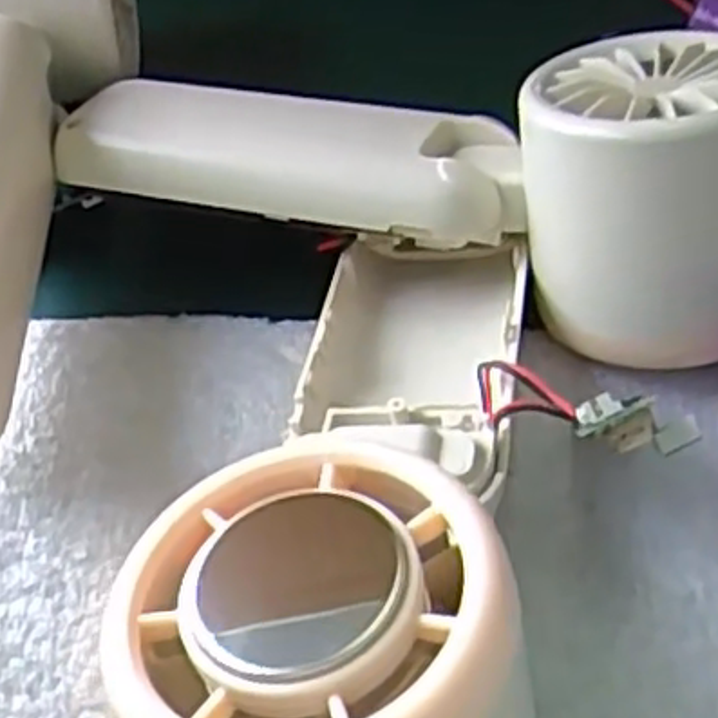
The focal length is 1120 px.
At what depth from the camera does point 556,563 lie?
0.213m

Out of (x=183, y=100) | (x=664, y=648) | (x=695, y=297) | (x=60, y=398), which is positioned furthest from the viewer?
(x=183, y=100)

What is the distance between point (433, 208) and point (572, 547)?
7.5 centimetres

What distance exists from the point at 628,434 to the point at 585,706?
0.048m

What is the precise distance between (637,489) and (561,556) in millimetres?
22

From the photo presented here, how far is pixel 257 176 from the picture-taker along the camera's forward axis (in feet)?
0.816

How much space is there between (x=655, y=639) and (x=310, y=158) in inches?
4.89

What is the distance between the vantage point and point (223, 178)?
0.250 metres

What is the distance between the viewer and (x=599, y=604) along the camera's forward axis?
0.680 feet

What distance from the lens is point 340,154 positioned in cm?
24.8

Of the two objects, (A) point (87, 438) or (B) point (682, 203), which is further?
(A) point (87, 438)

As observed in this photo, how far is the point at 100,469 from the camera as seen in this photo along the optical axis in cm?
23.6

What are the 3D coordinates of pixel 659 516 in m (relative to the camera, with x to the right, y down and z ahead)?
(0.059, 0.031, 0.218)

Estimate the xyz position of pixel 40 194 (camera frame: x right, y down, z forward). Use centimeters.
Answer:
(-7.6, -3.9, 26.6)

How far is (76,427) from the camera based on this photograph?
24.4cm

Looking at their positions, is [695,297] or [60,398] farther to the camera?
[60,398]

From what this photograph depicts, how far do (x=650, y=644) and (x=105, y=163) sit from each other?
158mm

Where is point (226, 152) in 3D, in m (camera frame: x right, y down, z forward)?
(-0.030, -0.048, 0.256)

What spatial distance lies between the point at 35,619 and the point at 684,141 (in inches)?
5.94

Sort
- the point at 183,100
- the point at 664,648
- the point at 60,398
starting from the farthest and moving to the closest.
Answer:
the point at 183,100 > the point at 60,398 > the point at 664,648

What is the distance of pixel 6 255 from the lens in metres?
0.250

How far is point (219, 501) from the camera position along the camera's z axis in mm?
168

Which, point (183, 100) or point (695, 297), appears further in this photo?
point (183, 100)
